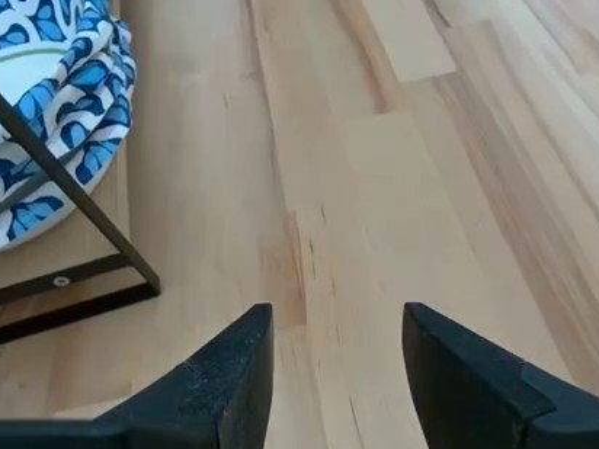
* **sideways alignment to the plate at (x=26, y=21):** left by 16.9 centimeters
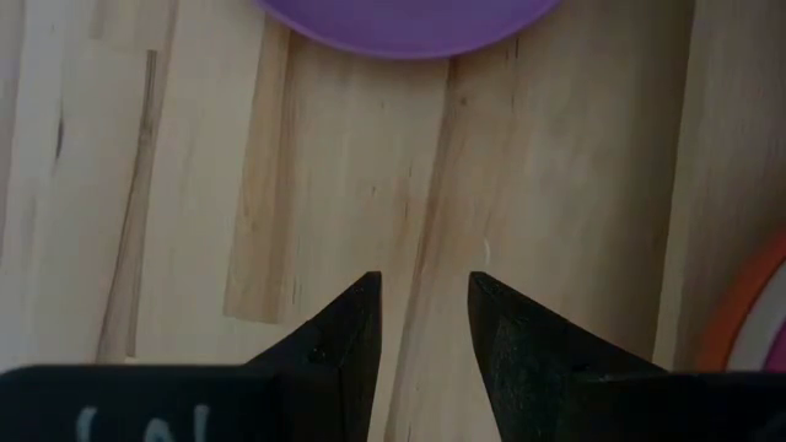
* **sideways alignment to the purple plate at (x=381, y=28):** left by 1.7 centimeters
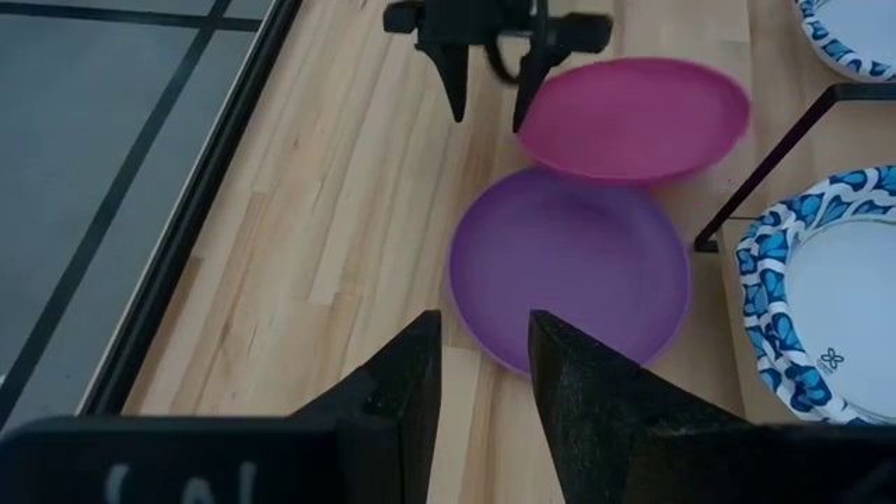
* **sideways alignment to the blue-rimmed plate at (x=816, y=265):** right by 23.3 centimeters
